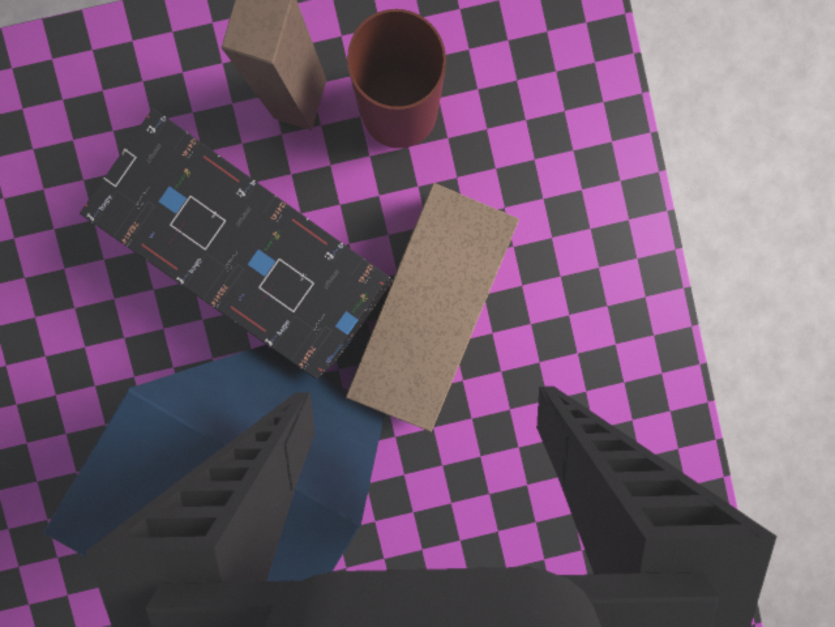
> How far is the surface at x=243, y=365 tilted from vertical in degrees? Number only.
0
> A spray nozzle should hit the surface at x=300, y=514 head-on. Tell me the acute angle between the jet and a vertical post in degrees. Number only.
0
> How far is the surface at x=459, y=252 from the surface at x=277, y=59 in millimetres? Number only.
143
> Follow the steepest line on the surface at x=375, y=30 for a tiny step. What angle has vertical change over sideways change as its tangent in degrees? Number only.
90
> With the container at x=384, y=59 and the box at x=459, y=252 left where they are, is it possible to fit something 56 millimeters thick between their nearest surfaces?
No
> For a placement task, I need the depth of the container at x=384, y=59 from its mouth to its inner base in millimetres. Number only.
64
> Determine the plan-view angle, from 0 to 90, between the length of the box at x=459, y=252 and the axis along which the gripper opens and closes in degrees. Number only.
66
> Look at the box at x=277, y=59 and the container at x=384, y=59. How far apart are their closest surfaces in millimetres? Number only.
27
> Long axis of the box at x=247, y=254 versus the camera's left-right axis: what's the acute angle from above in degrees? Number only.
35
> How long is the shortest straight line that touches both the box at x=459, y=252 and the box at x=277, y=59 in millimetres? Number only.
94
